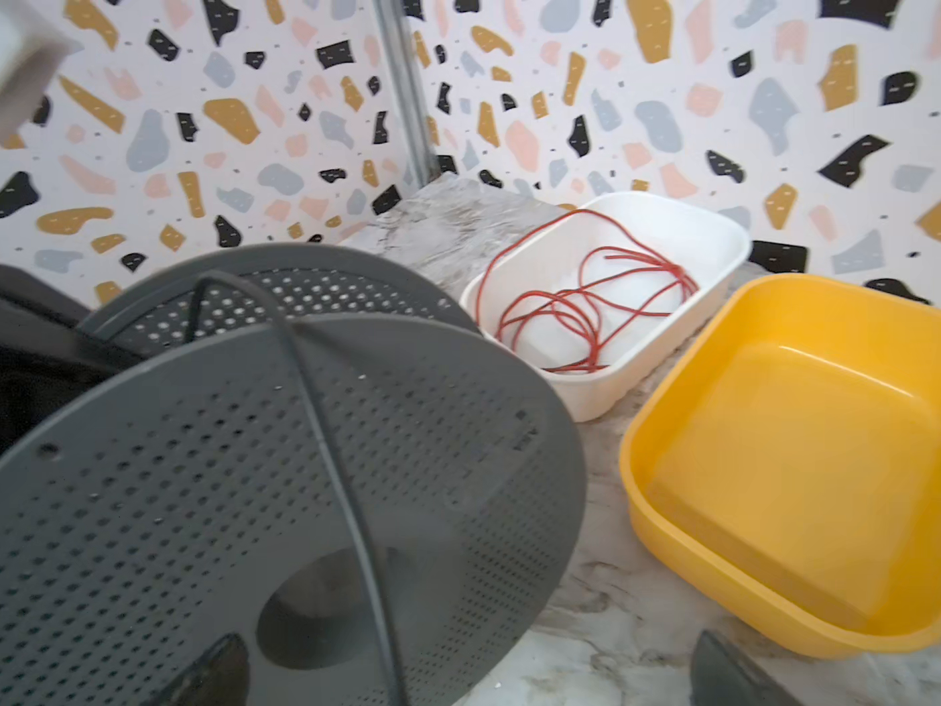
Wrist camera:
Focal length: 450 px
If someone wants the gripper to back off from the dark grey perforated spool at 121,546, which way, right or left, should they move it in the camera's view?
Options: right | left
right

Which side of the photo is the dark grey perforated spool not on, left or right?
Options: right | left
right

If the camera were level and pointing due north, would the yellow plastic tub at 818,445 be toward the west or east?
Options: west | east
east

